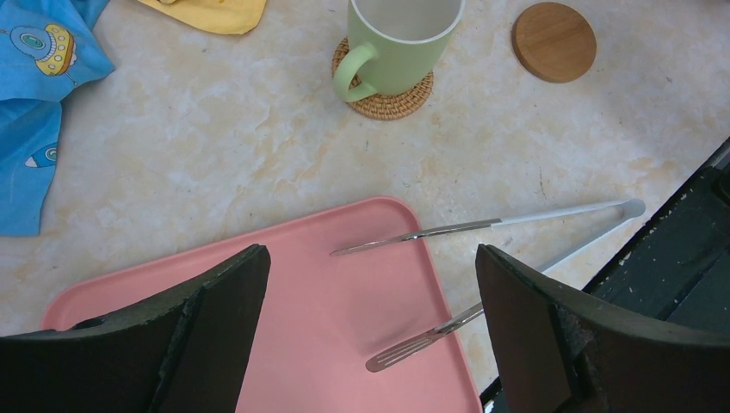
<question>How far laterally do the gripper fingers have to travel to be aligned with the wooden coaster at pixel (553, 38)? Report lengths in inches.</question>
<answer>Measured sideways from the fingers, the position of the wooden coaster at pixel (553, 38) is 7.5 in to the right.</answer>
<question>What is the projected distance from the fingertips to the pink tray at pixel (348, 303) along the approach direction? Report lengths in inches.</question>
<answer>In the pointing direction, the distance still to close between the jaws and the pink tray is 2.3 in.</answer>
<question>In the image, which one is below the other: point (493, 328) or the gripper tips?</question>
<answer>In the image, point (493, 328) is below the gripper tips.</answer>
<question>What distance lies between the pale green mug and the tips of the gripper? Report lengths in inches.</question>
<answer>Distance from the claw tips to the pale green mug is estimated at 9.9 in.</answer>
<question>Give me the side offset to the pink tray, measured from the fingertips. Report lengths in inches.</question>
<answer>The sideways correction needed to align the end effector with the pink tray is 0.8 in to the left.</answer>
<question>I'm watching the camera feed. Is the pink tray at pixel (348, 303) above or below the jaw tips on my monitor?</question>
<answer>In the photo, the pink tray at pixel (348, 303) is below the jaw tips.</answer>
